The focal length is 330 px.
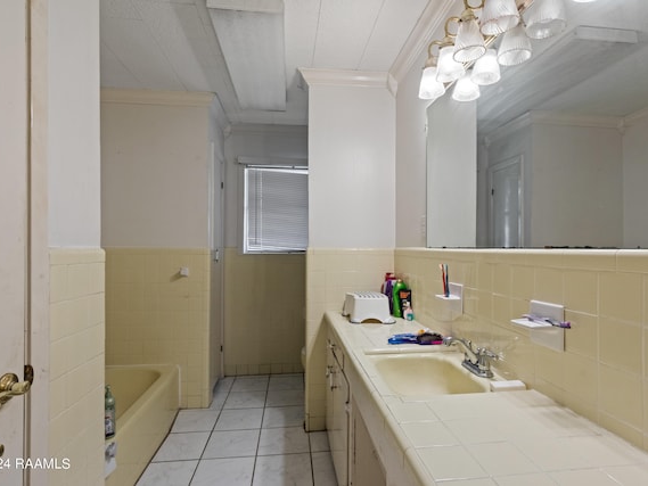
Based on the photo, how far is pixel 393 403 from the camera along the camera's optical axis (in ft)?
2.84

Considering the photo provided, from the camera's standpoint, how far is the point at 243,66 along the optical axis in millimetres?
2110

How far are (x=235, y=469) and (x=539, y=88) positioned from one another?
2.29 meters

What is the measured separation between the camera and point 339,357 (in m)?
1.64

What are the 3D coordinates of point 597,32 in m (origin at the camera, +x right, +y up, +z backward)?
(0.68, 0.53, -0.82)

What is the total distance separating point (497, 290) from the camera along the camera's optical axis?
3.70ft

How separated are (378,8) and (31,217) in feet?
5.51

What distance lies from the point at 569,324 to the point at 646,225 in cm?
28

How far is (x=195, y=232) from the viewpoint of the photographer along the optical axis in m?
2.66

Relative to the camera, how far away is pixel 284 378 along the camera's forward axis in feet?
10.5

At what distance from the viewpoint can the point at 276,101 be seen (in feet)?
8.77

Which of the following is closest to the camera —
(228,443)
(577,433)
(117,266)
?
(577,433)

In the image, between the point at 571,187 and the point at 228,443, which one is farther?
the point at 228,443

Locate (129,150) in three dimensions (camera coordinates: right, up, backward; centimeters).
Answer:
(-149, 71, -261)

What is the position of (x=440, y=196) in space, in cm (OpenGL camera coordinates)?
(60, 24, -171)

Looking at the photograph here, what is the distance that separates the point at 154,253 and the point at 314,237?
4.26 ft

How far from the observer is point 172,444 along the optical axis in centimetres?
217

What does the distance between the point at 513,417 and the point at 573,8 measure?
107cm

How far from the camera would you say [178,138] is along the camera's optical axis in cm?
264

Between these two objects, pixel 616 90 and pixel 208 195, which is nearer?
pixel 616 90

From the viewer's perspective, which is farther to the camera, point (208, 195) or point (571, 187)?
point (208, 195)

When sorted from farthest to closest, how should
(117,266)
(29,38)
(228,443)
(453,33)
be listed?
(117,266) > (228,443) > (453,33) > (29,38)

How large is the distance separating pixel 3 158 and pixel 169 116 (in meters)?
2.09
